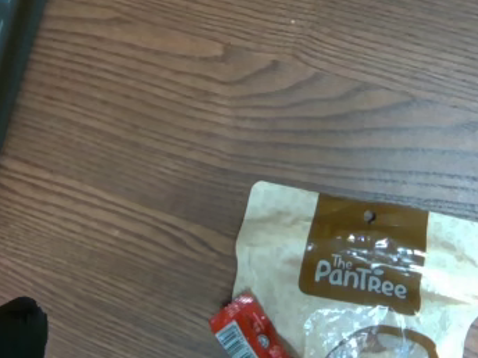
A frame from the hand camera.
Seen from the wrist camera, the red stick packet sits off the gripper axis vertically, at 14.1 cm down.
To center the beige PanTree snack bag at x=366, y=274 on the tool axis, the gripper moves 5.5 cm to the right and 10.9 cm down.
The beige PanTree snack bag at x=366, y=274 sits 27.5 cm from the camera.
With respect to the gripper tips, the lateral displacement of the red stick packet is 2.1 cm to the left.
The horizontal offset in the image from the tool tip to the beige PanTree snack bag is 5.5 cm to the right.
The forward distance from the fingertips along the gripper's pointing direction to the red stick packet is 13.4 cm.
